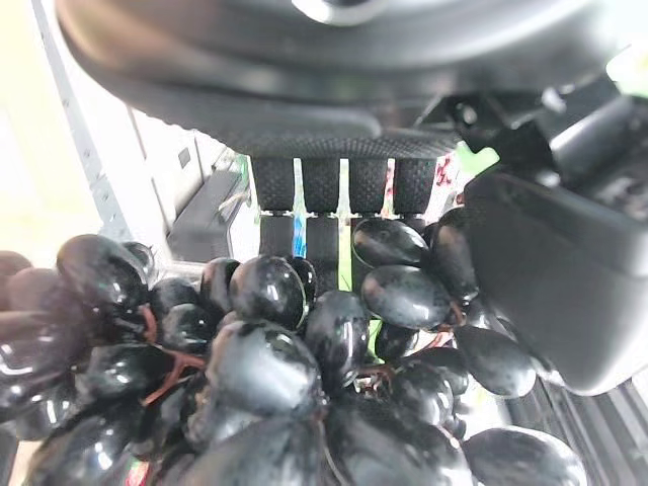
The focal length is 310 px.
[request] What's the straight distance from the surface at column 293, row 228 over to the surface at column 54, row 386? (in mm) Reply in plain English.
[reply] My estimate is 80mm.
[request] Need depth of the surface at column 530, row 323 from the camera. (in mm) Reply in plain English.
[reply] Roughly 64mm.
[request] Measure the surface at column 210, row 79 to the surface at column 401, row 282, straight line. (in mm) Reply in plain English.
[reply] That's roughly 57mm.
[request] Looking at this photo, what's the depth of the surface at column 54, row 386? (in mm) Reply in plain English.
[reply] Roughly 67mm.
